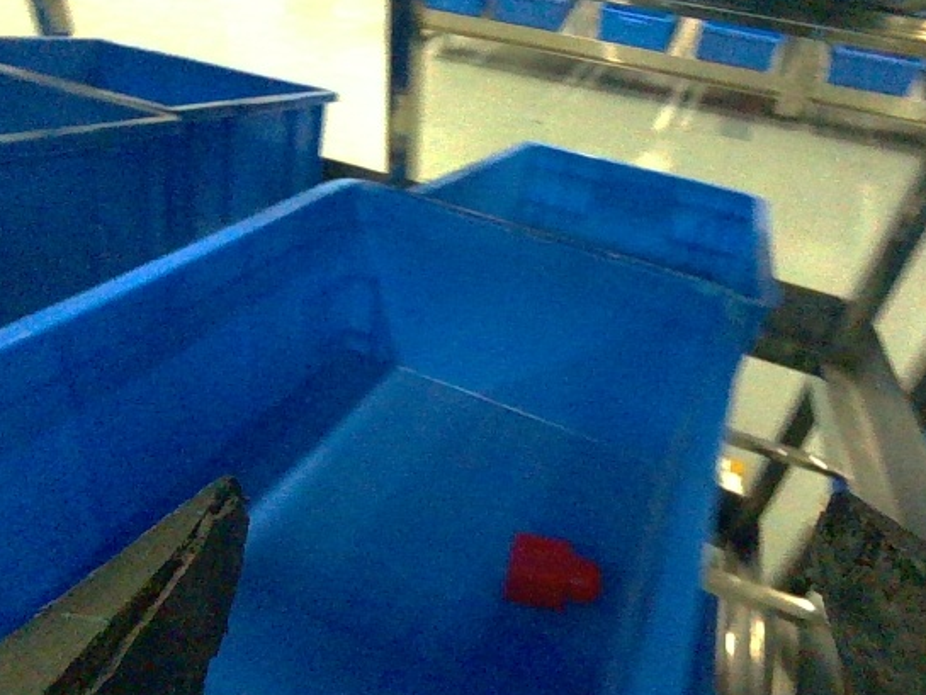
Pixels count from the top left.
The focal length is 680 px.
> What's the approach distance from the fingertips to the small glossy red plastic block?
The small glossy red plastic block is 21.4 cm ahead.
> How far sideways must you move the gripper to be aligned with the small glossy red plastic block?
Looks like 3.8 cm right.
